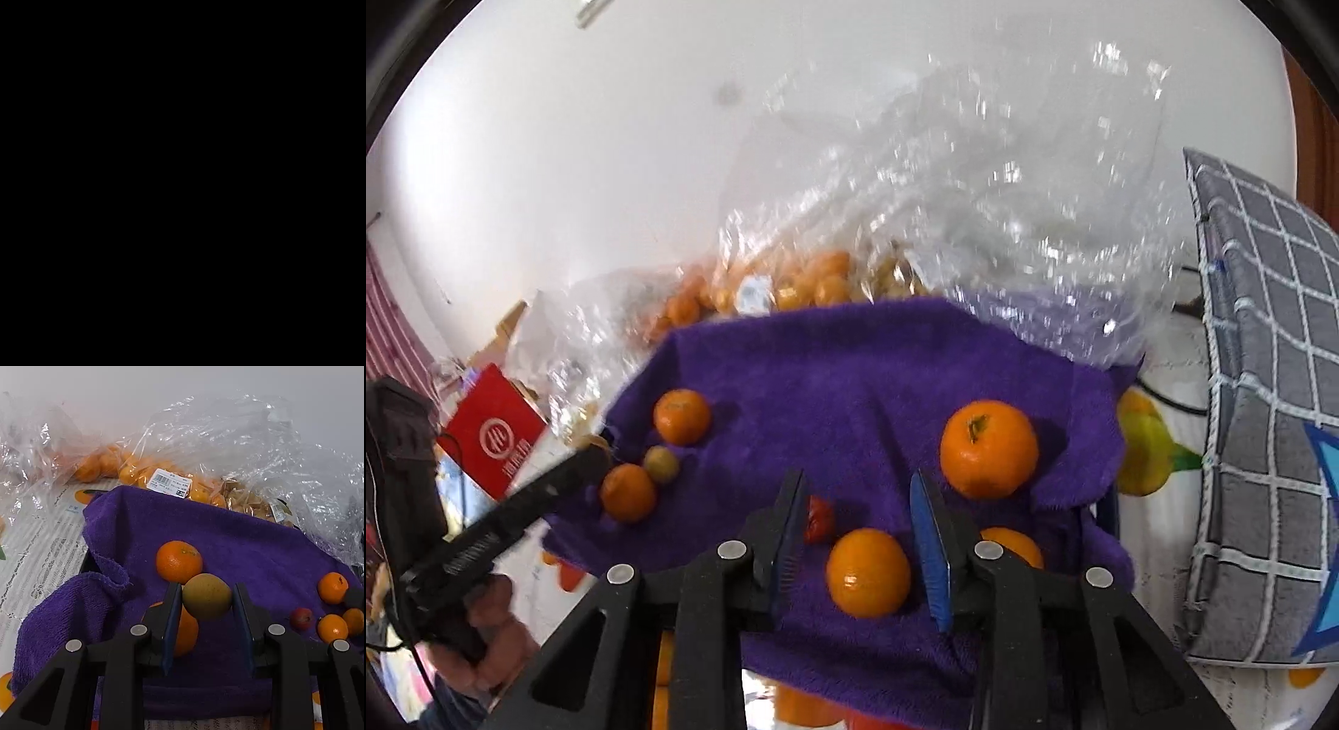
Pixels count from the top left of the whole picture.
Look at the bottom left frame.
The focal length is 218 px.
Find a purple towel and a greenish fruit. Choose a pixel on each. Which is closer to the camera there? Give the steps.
Purple towel: pixel (266, 556), depth ≈ 27.6 cm
Greenish fruit: pixel (206, 597), depth ≈ 10.9 cm
Comparison: 10.9 < 27.6
Closer to the camera: greenish fruit
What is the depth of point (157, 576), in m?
0.192
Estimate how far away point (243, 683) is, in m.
0.134
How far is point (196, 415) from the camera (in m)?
0.312
